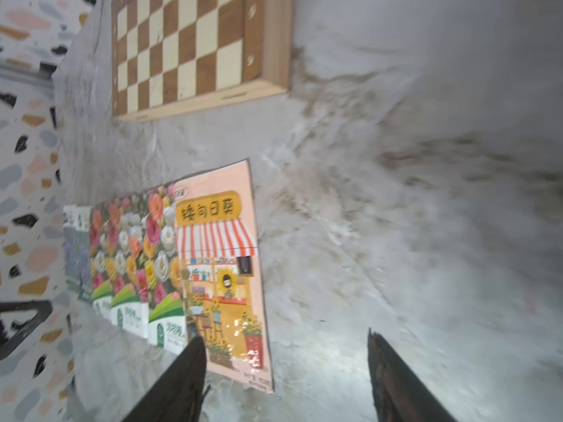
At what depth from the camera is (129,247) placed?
34.9 centimetres

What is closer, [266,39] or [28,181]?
[266,39]

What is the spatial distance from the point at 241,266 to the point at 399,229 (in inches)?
5.10

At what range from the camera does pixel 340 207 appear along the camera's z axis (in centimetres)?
15.4

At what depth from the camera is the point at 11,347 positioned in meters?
0.310

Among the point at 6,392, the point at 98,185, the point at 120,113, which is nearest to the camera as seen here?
the point at 120,113

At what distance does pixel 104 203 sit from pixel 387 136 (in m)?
0.411

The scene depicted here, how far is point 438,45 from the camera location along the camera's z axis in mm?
117

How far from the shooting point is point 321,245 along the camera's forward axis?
0.537 feet

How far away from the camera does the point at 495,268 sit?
10.9 cm

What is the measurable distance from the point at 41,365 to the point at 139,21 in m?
0.792

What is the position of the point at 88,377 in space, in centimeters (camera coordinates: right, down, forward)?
(-39.4, 31.8, 53.1)

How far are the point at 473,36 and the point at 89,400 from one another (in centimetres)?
77.6

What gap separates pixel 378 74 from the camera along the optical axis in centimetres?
13.5

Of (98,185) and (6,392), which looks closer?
(98,185)

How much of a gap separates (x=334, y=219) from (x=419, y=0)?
11.4 cm

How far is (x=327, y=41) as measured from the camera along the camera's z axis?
15.3cm

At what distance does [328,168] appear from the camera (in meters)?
0.157

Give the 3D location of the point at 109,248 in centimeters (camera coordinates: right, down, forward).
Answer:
(-26.0, 5.3, 39.1)

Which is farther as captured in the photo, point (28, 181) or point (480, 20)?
point (28, 181)

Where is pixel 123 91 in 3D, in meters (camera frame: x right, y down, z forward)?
(-0.170, -0.121, 0.274)

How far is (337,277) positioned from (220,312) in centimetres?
12.6

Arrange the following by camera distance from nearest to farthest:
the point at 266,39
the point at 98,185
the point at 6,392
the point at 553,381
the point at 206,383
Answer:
the point at 553,381 → the point at 266,39 → the point at 206,383 → the point at 98,185 → the point at 6,392
